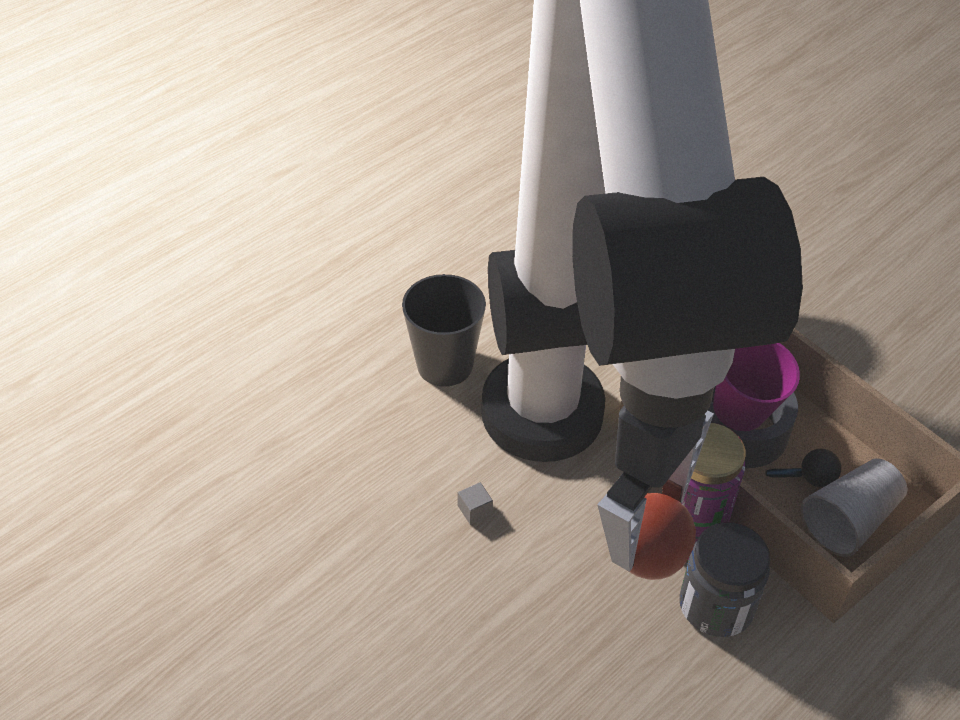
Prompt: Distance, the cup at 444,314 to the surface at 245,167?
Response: 0.41m

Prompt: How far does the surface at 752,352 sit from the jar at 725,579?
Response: 0.26m

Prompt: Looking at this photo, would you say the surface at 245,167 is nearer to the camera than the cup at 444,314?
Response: no

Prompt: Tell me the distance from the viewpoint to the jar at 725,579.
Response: 1.07m

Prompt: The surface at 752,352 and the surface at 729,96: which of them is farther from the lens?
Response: the surface at 729,96

